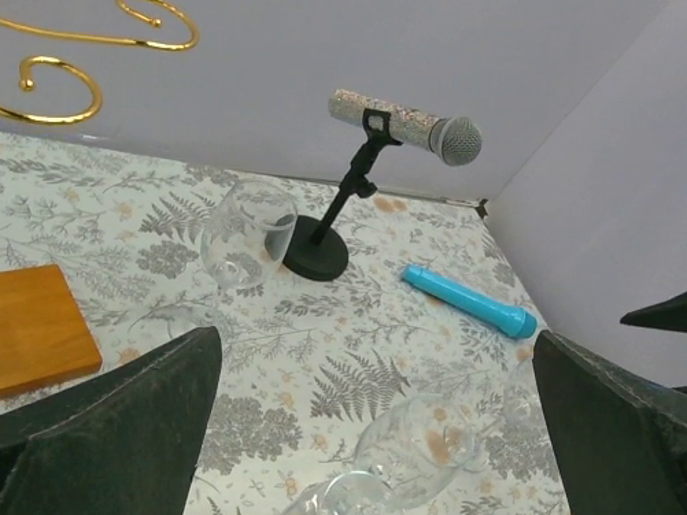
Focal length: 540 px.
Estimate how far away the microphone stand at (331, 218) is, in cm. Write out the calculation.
Physical span ≈ 23.9 cm
Edges: (306, 277), (380, 111)
Span in the image = √((380 - 306)² + (277 - 111)²) = 182 px
Depth = focal length · physical span / span in the image = 540 · 23.9 / 182 = 70.9 cm
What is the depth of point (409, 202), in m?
1.002
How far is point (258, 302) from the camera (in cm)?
65.9
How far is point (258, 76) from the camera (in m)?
0.724
